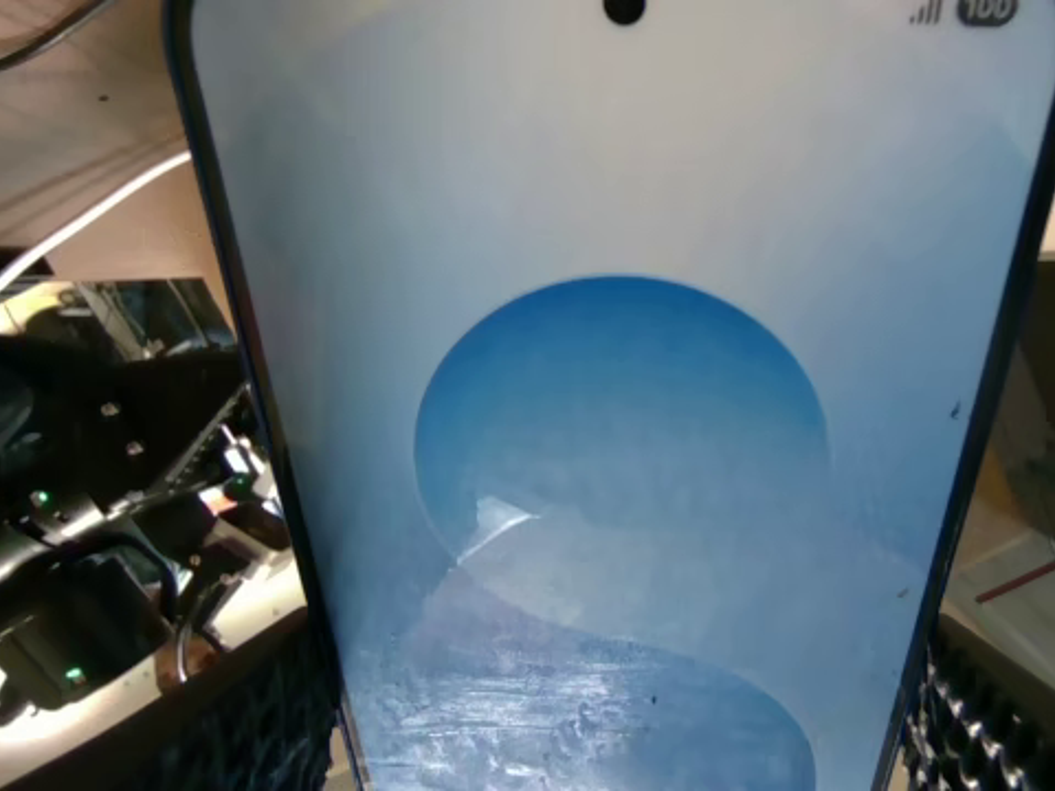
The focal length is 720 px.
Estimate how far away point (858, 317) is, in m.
0.080
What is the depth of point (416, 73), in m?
0.068
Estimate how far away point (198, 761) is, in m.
0.065
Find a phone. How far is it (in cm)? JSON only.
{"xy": [627, 231], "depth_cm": 7.5}
